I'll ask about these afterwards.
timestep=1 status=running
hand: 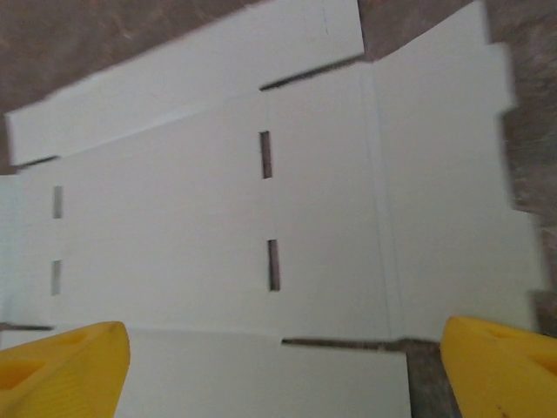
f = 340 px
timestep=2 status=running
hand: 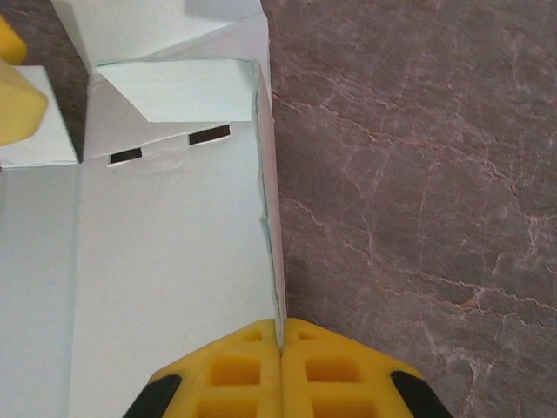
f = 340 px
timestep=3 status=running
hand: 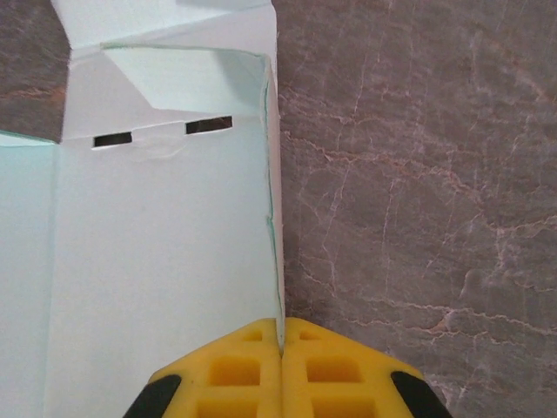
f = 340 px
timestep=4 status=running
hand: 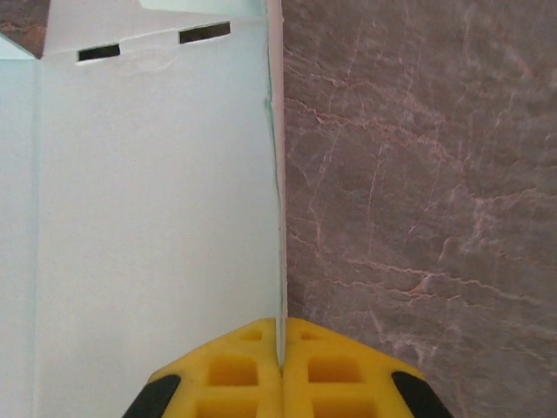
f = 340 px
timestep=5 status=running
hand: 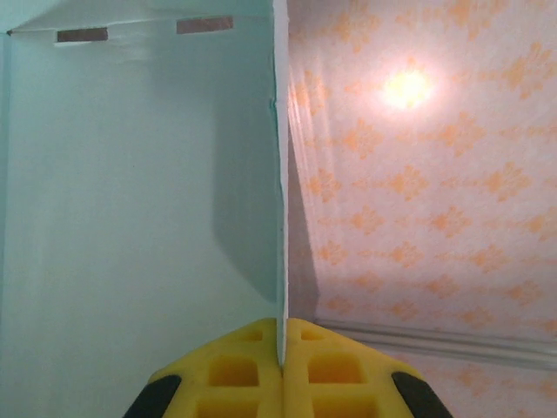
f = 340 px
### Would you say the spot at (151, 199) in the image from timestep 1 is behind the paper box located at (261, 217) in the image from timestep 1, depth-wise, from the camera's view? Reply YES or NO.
YES

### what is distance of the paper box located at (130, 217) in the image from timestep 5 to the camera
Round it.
5 in

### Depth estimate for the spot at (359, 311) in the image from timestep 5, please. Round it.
27 in

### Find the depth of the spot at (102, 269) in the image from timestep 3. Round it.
5 in

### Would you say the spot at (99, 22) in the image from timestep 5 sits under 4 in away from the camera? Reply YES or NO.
NO

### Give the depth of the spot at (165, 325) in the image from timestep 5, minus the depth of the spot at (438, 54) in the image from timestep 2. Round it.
-2 in

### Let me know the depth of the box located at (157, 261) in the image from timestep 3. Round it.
5 in

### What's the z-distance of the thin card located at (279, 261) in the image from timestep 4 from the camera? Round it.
5 in

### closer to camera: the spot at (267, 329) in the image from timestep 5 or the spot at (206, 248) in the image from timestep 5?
the spot at (267, 329) in the image from timestep 5

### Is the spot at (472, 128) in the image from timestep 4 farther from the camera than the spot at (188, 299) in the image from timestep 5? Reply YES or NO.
YES

